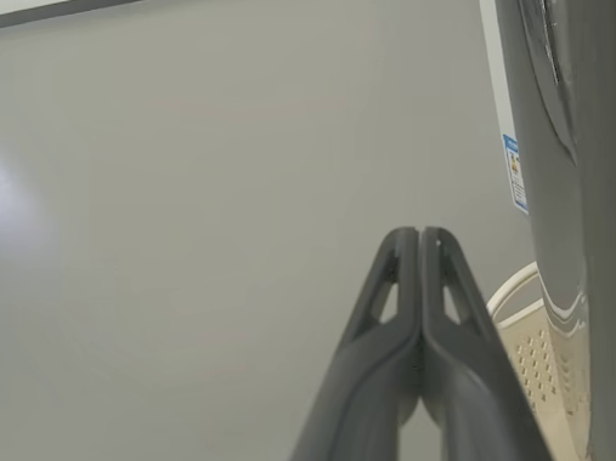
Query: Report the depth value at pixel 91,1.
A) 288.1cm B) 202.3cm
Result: B) 202.3cm
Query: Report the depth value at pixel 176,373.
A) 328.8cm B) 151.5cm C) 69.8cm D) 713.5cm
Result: C) 69.8cm
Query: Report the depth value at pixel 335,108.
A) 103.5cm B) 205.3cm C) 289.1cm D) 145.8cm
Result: A) 103.5cm
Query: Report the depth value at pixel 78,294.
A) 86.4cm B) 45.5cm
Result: A) 86.4cm
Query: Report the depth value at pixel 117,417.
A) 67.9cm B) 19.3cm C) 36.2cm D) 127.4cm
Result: A) 67.9cm
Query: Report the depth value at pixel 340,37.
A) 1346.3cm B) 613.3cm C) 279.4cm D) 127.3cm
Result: D) 127.3cm
